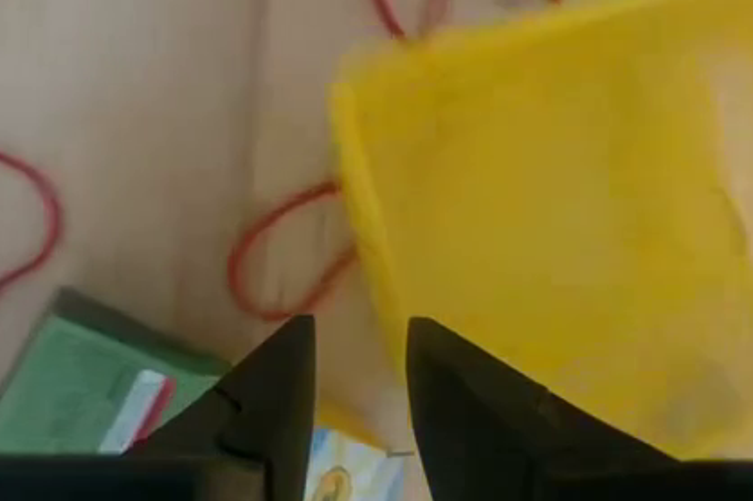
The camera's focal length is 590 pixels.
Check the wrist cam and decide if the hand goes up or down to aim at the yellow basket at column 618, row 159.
up
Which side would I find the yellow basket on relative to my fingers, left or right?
right
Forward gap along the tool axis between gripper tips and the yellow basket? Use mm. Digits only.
100
